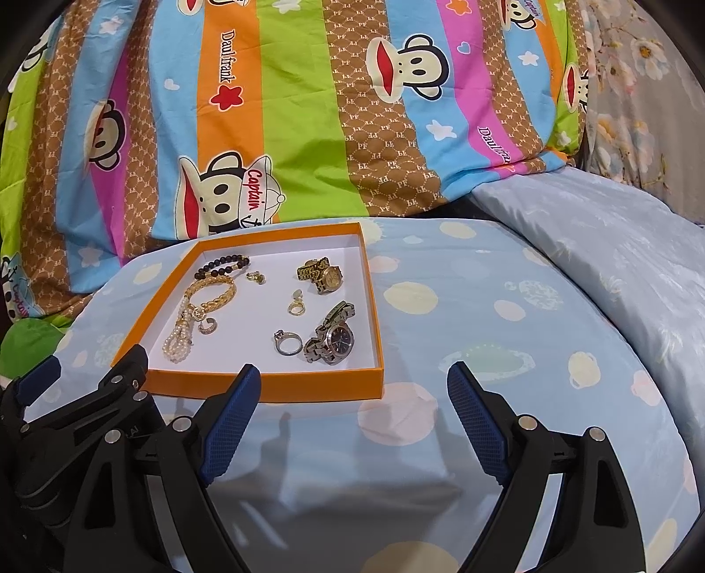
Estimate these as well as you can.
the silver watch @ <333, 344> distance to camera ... 7.3 in.
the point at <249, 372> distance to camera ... 3.9 in.
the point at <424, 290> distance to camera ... 9.7 in.
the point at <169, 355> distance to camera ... 7.3 in.
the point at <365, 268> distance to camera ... 9.7 in.
